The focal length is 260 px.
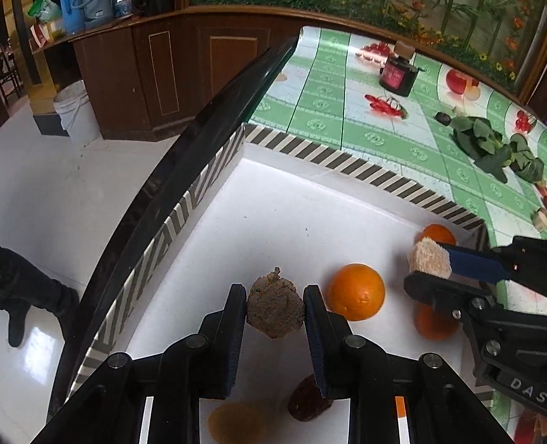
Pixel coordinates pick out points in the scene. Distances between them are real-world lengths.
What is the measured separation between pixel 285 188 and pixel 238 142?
5.2 cm

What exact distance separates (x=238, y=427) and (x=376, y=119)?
344 mm

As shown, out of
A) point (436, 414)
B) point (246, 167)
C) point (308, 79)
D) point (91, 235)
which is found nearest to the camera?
point (436, 414)

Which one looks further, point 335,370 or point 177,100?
point 177,100

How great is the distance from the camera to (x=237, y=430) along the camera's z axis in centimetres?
9.2

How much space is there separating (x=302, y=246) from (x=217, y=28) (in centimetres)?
121.0

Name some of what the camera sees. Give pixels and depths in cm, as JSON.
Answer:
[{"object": "dark red fruit", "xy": [308, 397], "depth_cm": 11.1}, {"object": "white tray", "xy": [277, 209], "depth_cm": 19.4}, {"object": "round brown rough fruit", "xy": [275, 309], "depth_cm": 11.0}, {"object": "dark jar", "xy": [397, 76], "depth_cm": 34.1}, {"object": "yellowish fruit", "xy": [236, 424], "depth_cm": 9.4}]

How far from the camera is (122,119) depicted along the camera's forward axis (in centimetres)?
122.1

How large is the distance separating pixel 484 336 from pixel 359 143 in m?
0.23

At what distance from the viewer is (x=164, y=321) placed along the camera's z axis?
0.14 metres

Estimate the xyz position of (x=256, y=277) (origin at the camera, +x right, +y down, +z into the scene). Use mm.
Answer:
(-10, 35, 161)

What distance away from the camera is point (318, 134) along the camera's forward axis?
0.872 feet

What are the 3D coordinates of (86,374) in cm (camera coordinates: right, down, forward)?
(-8.9, 7.1, 8.3)

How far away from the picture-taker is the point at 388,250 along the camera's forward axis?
184mm

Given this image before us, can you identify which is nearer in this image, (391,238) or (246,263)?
(246,263)

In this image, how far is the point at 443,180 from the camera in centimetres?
24.9

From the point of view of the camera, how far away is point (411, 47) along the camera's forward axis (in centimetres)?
30.2

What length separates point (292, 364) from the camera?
132 millimetres
